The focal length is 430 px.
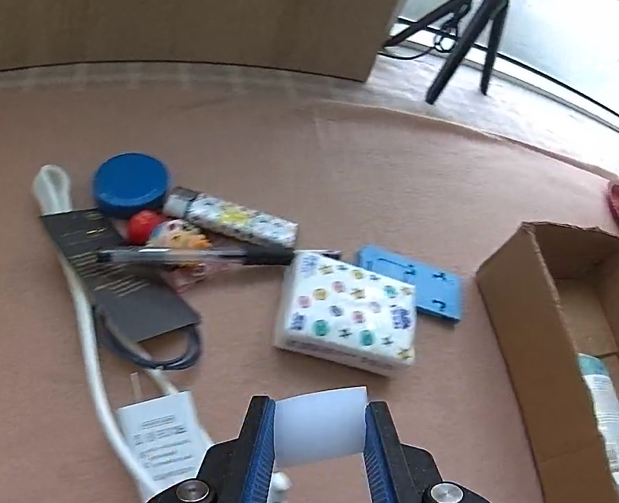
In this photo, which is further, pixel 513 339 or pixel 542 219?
pixel 542 219

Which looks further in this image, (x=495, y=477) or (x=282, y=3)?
(x=282, y=3)

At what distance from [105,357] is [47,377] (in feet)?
0.110

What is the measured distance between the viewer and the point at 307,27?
0.370 m

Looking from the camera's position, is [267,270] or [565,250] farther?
[565,250]

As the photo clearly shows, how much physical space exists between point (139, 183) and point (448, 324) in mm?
221

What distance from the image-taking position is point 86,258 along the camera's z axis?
0.206 m

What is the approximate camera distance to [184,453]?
160 mm

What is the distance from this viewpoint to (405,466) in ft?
0.270

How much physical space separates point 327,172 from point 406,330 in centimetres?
14.7

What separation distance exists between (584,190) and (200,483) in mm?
582

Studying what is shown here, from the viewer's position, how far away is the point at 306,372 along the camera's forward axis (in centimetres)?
22.5

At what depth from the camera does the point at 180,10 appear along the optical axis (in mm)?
324

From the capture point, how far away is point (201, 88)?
344mm

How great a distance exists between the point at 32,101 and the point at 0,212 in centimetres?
12.1

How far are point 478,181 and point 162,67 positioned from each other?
0.314m

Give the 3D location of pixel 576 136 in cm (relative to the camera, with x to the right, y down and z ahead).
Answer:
(44.5, -20.5, 60.2)

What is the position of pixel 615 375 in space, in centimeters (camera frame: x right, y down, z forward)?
(28.1, 10.5, 30.5)

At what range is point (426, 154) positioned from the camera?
384 millimetres

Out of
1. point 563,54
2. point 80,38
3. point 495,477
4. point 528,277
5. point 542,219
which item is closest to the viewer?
point 495,477

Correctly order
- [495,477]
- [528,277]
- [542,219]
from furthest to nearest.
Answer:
1. [542,219]
2. [528,277]
3. [495,477]

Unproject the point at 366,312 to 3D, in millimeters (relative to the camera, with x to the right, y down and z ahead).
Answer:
(31, 33, 226)

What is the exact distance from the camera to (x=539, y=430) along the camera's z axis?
232 mm
